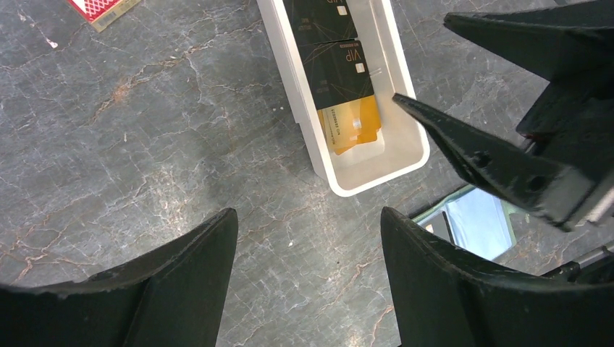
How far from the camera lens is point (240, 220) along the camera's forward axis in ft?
0.963

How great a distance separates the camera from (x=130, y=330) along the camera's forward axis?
0.061 m

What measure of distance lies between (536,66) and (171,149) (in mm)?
274

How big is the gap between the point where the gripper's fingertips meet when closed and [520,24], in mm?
148

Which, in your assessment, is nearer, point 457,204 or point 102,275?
point 102,275

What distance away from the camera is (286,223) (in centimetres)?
30.7

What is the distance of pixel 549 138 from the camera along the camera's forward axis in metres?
0.170

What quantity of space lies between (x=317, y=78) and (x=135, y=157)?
16.8 cm

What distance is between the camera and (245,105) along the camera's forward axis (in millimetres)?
287

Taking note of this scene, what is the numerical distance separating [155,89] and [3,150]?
0.118 meters

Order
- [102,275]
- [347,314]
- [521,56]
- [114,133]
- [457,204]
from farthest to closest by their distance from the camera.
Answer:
[457,204]
[347,314]
[114,133]
[521,56]
[102,275]

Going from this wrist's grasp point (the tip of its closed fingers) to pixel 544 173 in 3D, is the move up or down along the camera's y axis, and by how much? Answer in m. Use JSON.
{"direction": "up", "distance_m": 0.019}

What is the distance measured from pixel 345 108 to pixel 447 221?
179 millimetres

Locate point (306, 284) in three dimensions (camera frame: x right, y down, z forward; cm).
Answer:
(-0.6, 11.2, 31.8)

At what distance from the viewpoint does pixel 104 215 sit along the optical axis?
0.259 meters

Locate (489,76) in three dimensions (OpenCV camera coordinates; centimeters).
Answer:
(21.1, -11.6, 36.8)

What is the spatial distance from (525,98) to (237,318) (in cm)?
42.0

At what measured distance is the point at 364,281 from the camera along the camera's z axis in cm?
33.8

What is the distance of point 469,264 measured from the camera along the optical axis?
8.0 cm

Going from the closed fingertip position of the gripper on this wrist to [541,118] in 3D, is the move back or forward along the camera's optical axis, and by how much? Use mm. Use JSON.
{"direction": "forward", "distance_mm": 34}

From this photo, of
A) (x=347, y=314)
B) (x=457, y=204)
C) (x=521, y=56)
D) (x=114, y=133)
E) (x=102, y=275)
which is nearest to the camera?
(x=102, y=275)

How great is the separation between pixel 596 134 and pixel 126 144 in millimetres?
305

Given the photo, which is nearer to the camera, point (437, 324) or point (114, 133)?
point (437, 324)

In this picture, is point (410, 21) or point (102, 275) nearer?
point (102, 275)

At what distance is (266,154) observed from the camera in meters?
0.296

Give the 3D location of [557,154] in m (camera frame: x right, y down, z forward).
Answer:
(0.117, -0.010, 0.147)

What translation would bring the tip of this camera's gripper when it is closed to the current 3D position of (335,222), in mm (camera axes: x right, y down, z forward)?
(26, 31, 173)
